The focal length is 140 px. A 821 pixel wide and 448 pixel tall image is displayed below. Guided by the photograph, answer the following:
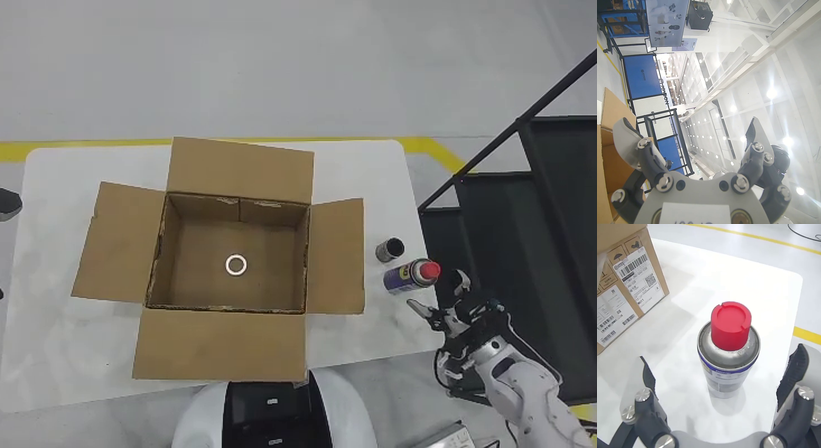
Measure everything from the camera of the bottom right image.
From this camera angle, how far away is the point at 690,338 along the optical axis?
0.34 m

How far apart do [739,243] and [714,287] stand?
185.5 centimetres

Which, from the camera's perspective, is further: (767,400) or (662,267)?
(662,267)

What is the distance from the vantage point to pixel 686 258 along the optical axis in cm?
51.7

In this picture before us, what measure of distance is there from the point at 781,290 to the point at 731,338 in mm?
371

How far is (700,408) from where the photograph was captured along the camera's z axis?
0.830 feet

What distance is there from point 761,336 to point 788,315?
0.10 metres

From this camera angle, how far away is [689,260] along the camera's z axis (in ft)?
1.67

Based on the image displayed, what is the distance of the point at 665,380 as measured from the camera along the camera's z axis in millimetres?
287

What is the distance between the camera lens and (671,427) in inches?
9.47

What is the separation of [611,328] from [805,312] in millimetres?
1369

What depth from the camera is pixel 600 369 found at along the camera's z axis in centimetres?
31.0

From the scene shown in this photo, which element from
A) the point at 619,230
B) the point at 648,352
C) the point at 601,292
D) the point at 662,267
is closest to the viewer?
the point at 619,230

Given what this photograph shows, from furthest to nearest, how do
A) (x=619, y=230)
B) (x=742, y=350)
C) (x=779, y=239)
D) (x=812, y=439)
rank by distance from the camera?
(x=779, y=239)
(x=619, y=230)
(x=742, y=350)
(x=812, y=439)

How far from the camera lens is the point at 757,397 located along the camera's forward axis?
0.25 metres

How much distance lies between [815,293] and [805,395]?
1.64 m

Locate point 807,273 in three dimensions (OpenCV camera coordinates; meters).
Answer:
(1.072, -0.691, 1.489)

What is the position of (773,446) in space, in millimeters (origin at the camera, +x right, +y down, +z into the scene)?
(25, 44, 50)

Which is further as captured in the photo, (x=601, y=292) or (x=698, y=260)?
(x=698, y=260)

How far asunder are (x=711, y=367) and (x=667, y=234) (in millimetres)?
2557

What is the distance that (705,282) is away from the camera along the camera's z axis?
0.44 meters

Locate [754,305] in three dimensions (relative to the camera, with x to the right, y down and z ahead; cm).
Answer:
(11.5, -7.9, 37.7)

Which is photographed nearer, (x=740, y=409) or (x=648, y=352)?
(x=740, y=409)
